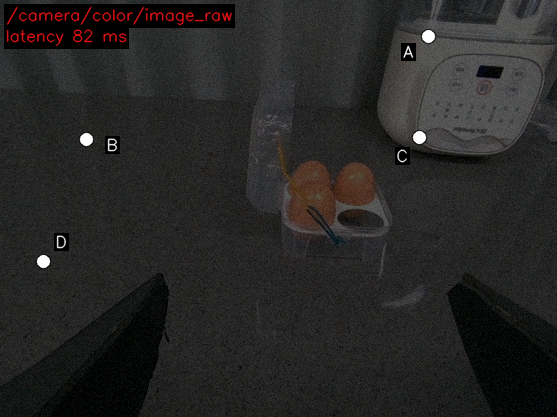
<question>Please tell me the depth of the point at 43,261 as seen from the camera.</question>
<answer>0.292 m</answer>
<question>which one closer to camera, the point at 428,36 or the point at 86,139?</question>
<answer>The point at 428,36</answer>
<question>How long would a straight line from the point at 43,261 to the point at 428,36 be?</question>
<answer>0.503 m</answer>
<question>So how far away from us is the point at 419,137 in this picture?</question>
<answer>0.491 m</answer>
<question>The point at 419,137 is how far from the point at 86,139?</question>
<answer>0.494 m</answer>
